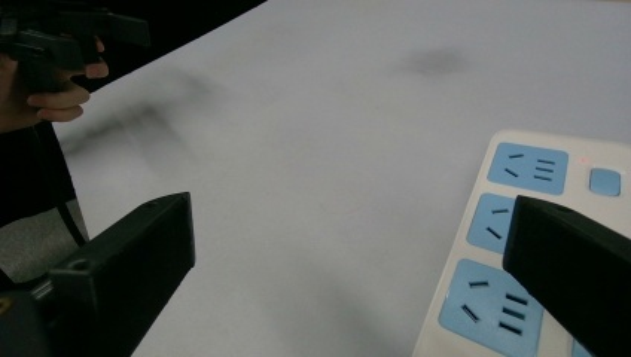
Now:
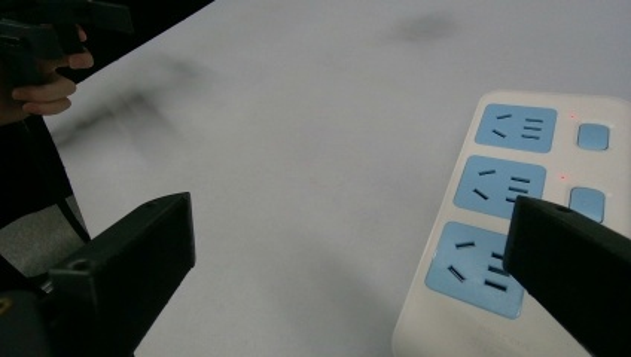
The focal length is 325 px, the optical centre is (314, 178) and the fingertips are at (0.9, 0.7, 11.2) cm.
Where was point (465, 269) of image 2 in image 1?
[478, 310]
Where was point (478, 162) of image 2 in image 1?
[491, 200]
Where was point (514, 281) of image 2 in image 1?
[529, 325]
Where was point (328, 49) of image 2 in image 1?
[339, 76]
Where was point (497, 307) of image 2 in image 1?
[513, 351]
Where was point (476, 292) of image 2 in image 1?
[491, 334]
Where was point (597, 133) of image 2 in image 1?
[609, 178]
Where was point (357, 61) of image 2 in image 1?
[368, 90]
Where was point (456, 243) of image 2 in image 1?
[469, 281]
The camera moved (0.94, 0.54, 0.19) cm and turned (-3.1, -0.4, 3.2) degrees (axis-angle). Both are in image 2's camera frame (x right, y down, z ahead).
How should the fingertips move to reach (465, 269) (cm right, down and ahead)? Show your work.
Match in image 1: (478, 310)
Lens distortion: small, but the point shifts too little to triangulate reliably
Estimated depth ≈ 13.2 cm
Right of the camera = (x − centre x) × depth ÷ focal length = (465 − 314) × 13.2 ÷ 325 = 6.1 cm
Down from the camera = (y − centre y) × depth ÷ focal length = (269 − 178) × 13.2 ÷ 325 = 3.7 cm
From the fingertips = (right, down, depth) − fingertips = (6.1, 3.7, 13.2) − (0.9, 0.7, 11.2) = (5.2, 3.0, 2.0) cm
Would closing now pinch that exact spot? no
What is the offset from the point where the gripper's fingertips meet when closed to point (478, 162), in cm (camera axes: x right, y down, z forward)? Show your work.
Match in image 1: (491, 200)
Lens distortion: small
With the camera's turn undone = (491, 200) rotated by (3.1, 0.4, -3.2) degrees = (494, 172)
Shift in x = 494 − 478 = 16 px
Pixels from centre = 494 − 314 = 180 px
Depth = (focal length × move right − pixels from centre × move ahead) ÷ shift = (325 × 0.94 − 180 × 0.19) ÷ 16 = (305.5 − 34.2) ÷ 16 = 271.3 ÷ 16 = 17.0 cm
Right of the camera = (x − centre x) × depth ÷ focal length = (478 − 314) × 17.0 ÷ 325 = 8.6 cm
Down from the camera = (y − centre y) × depth ÷ focal length = (162 − 178) × 17.0 ÷ 325 = -0.8 cm
From the fingertips = (right, down, depth) − fingertips = (8.6, -0.8, 17.0) − (0.9, 0.7, 11.2) = (7.7, -1.5, 5.8) cm
Would closing now pinch that exact spot? no
